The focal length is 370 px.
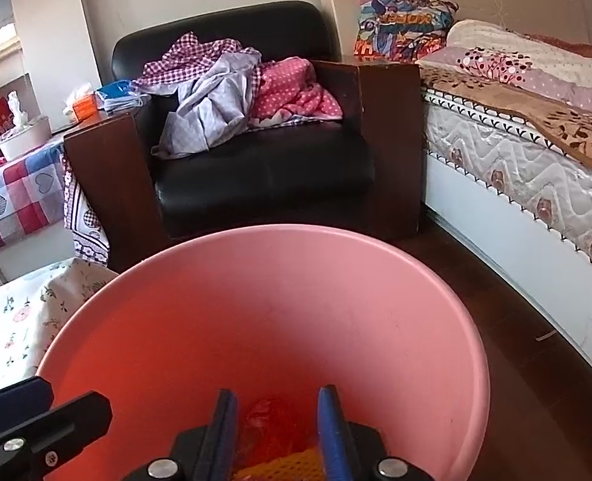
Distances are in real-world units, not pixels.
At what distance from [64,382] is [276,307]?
15.4 cm

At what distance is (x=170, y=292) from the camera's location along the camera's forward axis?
24.1cm

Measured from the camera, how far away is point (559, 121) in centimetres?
58.6

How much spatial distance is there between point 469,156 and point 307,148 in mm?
413

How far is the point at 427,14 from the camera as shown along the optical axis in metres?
1.187

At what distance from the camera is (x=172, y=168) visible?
887mm

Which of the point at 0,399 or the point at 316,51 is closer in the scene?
the point at 0,399

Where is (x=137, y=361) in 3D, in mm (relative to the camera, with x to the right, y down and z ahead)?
(-105, 78, 222)

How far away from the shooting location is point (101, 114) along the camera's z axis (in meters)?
0.905

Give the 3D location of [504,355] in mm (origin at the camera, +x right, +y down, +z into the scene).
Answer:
(482, 242, 728)

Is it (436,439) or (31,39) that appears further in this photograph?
(31,39)

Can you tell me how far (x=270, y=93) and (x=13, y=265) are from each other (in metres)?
0.906

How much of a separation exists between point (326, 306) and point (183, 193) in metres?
0.690

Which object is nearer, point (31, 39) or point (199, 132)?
point (199, 132)

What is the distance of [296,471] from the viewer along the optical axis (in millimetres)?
247

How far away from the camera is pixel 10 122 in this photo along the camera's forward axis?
3.950 ft

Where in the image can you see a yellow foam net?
(293, 466)

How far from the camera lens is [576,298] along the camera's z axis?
1.950 feet
